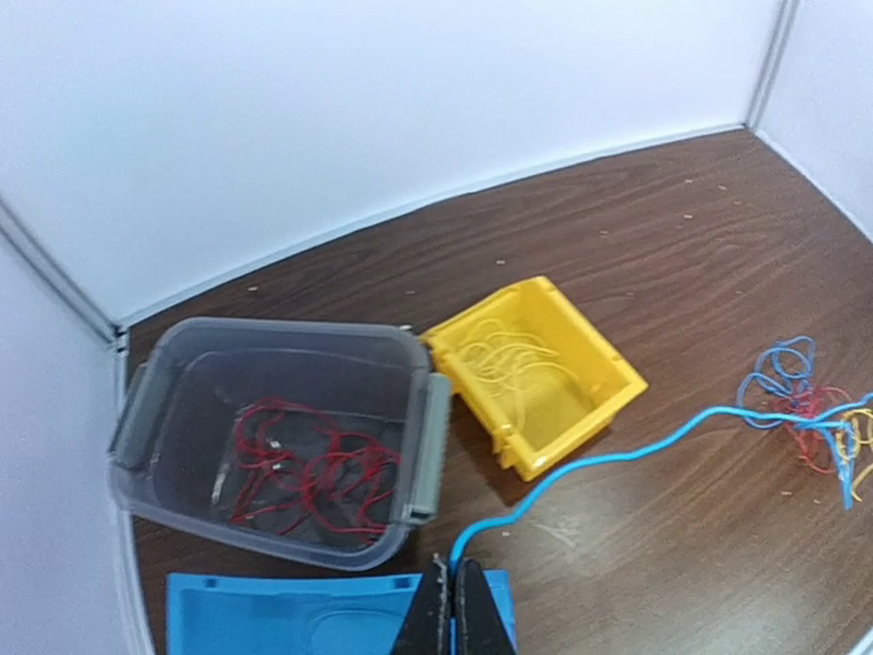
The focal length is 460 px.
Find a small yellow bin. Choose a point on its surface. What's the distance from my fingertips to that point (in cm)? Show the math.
Where the fingertips would meet: pixel (453, 579), depth ≈ 9.3 cm
Small yellow bin: pixel (532, 367), depth ≈ 44.9 cm
Forward = object depth − fingertip depth = 44.9 − 9.3 = 35.6 cm
Right of the fingertips ≈ 8.2 cm
Down from the fingertips ≈ -2.7 cm
Straight-line distance = √(forward² + right² + down²) = √(35.6² + 8.2² + (-2.7)²) = 36.6 cm
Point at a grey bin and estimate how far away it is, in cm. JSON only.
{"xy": [364, 374], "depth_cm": 37.3}
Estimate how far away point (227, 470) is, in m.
0.413
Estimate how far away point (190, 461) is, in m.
0.370
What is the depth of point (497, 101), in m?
0.539
